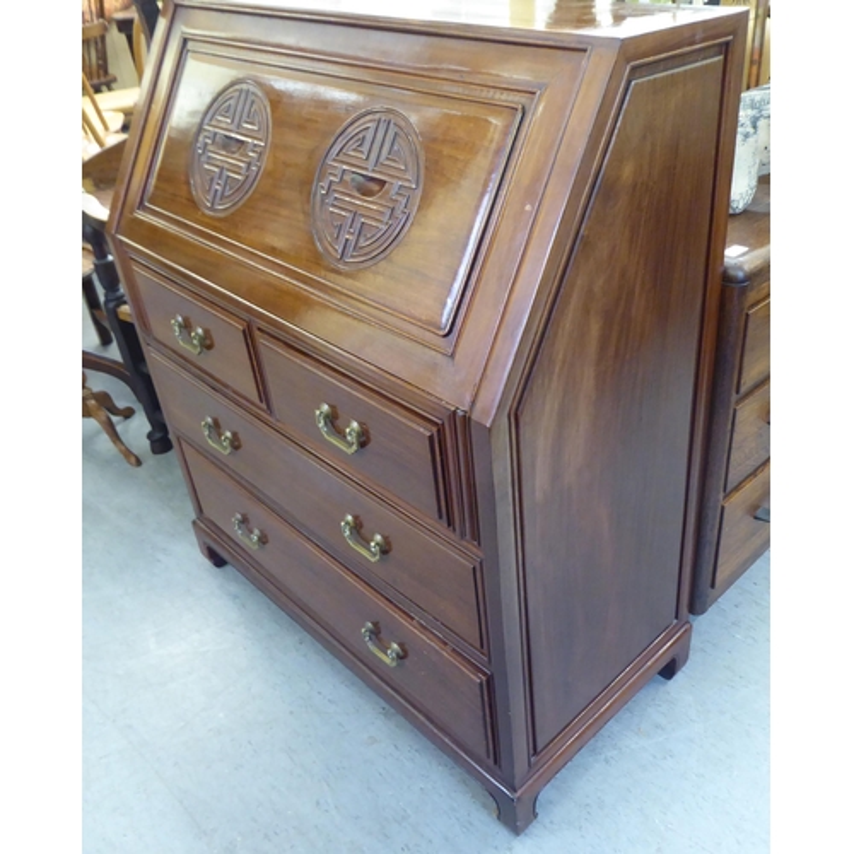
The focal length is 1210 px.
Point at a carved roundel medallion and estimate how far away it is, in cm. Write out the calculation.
Pixel: (368, 188)
Endpoints: (342, 267), (393, 110)
Span in the image = √((393 − 342)² + (267 − 110)²) = 165 px
Actual span ≈ 19.8 cm
Depth = focal length × actual span ÷ span in the image = 1210 × 19.8 ÷ 165 = 145.2 cm
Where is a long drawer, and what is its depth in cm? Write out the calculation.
Pixel: (328, 504)
Endpoints: (151, 368), (482, 634)
Span in the image = √((482 − 151)² + (634 − 368)²) = 425 px
Actual span ≈ 59.0 cm
Depth = focal length × actual span ÷ span in the image = 1210 × 59.0 ÷ 425 = 168.0 cm
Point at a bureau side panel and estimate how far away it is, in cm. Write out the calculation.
Pixel: (619, 400)
Endpoints: (542, 748), (670, 62)
Span in the image = √((670 − 542)² + (748 − 62)²) = 698 px
Actual span ≈ 84.9 cm
Depth = focal length × actual span ÷ span in the image = 1210 × 84.9 ÷ 698 = 147.2 cm
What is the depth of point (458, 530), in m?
1.442
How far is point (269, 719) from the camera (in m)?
1.923
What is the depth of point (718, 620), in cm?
200.5
